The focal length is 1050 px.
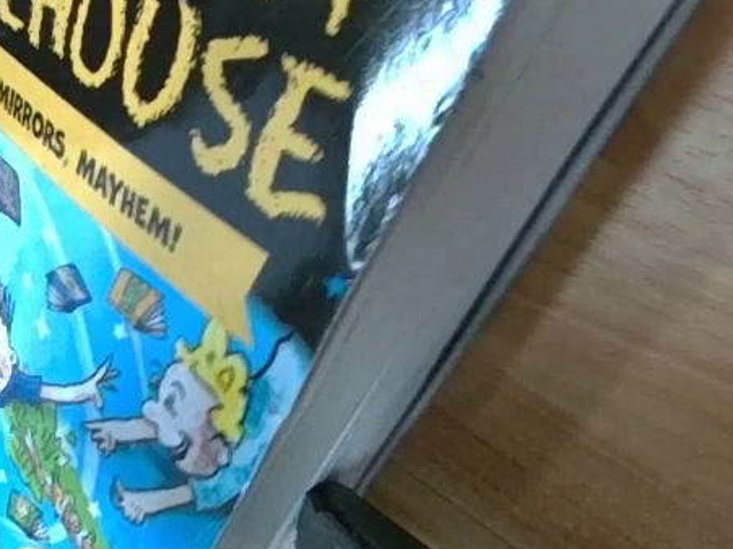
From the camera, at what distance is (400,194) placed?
11.0 centimetres

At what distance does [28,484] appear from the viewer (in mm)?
162

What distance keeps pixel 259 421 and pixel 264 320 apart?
13 mm

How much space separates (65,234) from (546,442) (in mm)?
70

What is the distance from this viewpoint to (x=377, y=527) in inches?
4.67

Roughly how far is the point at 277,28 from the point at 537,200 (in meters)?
0.034

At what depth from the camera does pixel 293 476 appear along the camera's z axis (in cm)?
13.5

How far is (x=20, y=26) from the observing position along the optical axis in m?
0.149

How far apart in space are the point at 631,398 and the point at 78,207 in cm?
7.5

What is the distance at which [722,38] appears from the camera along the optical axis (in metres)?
0.116

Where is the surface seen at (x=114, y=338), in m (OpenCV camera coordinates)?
(-0.035, 0.009, 0.143)

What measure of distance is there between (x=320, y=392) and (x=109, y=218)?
39 mm

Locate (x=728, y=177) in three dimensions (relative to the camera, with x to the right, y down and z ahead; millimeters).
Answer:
(35, -9, 118)

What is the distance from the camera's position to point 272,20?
11.9cm

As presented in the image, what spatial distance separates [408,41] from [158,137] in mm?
39

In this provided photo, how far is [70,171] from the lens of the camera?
0.475 ft

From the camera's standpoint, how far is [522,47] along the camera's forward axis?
105 millimetres

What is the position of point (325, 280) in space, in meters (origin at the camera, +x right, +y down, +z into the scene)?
(-0.005, 0.001, 0.117)
